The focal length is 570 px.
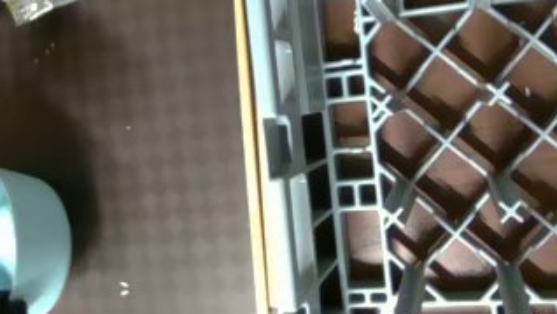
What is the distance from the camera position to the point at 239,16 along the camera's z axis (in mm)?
371

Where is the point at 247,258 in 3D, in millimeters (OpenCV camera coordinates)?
(-20, 67, 393)

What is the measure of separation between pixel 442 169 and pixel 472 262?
5.9 centimetres

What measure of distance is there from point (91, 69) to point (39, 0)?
0.204ft

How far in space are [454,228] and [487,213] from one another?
0.087ft

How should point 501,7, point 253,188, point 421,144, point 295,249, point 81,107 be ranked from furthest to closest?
point 81,107
point 253,188
point 421,144
point 501,7
point 295,249

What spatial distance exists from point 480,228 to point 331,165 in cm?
9.8

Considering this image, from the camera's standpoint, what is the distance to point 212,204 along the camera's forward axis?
1.298 ft

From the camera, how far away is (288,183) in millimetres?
283

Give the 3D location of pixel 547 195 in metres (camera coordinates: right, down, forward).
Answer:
(0.158, 0.022, 0.330)

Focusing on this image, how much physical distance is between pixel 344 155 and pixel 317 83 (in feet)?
0.16

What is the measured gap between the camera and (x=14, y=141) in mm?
439

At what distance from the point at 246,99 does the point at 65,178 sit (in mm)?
155

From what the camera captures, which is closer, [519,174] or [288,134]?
[288,134]

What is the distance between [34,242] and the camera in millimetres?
371

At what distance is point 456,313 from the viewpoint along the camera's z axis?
1.155 feet

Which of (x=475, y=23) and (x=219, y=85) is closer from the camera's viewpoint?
(x=475, y=23)

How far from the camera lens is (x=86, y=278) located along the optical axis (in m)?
0.43

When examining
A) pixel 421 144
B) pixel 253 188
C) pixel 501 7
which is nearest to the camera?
pixel 501 7

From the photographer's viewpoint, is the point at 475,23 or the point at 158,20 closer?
the point at 475,23

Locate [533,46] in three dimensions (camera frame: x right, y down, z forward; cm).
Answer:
(14.4, -6.2, 31.0)

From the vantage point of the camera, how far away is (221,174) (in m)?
0.39

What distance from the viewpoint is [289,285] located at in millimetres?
281
